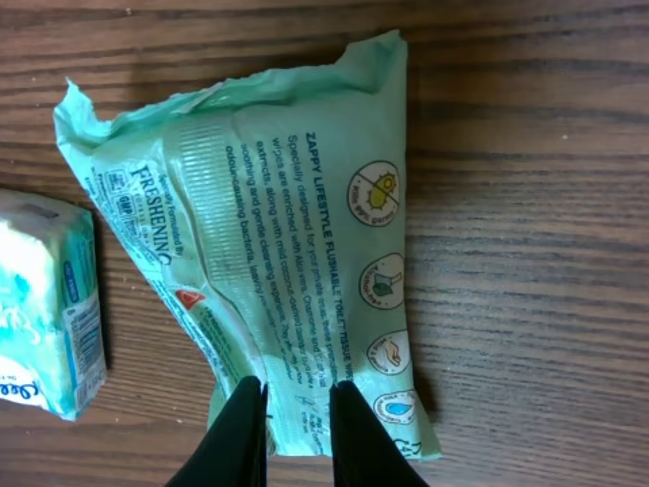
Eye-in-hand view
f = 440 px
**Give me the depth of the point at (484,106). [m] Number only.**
0.098

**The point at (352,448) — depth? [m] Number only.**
0.066

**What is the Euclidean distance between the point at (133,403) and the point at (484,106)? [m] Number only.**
0.172

